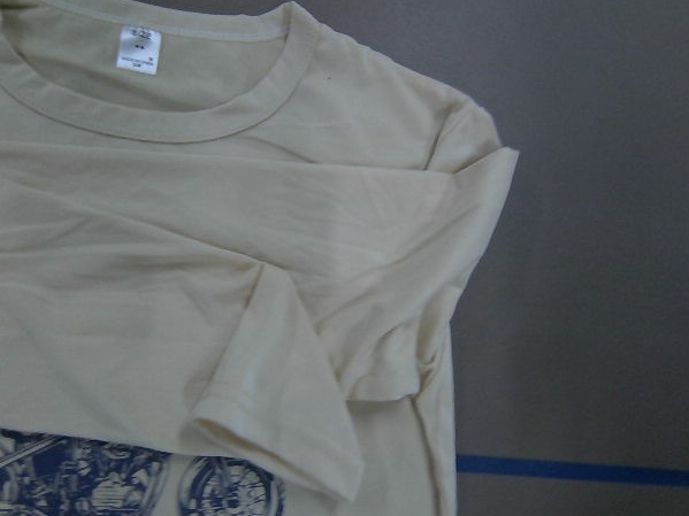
Operator: If I drew a straight line from the spot at x=61, y=453 to the spot at x=242, y=439, how long would it be? Report lengths in centimetres. Return JSON.
Robot: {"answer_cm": 8.6}
Operator: In this picture, how far from the camera is the spot at x=481, y=444? Report lengths in centimetres. Return JSON.
Robot: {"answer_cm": 30.4}
Operator: The spot at x=686, y=126 — depth? Report lengths in centimetres. Return JSON.
Robot: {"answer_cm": 36.9}
Operator: For the log: distance between the spot at x=481, y=444 and the spot at x=385, y=226? Report lengths in centimetres. Return JSON.
Robot: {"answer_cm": 13.7}
Operator: What depth does the camera see the spot at x=61, y=453 at? Report lengths in centimetres. Return JSON.
Robot: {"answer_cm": 25.9}
Operator: What depth does the camera see the spot at x=25, y=378 at? Report lengths in centimetres. Return JSON.
Robot: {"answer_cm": 26.3}
Operator: Camera-to-spot at x=421, y=155 range? Report lengths in centimetres. Return JSON.
Robot: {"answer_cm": 32.7}
Operator: Find the difference in distance from the camera, the spot at x=385, y=226 versus the spot at x=242, y=439. Report lengths in centimetres. Return JSON.
Robot: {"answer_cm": 4.1}
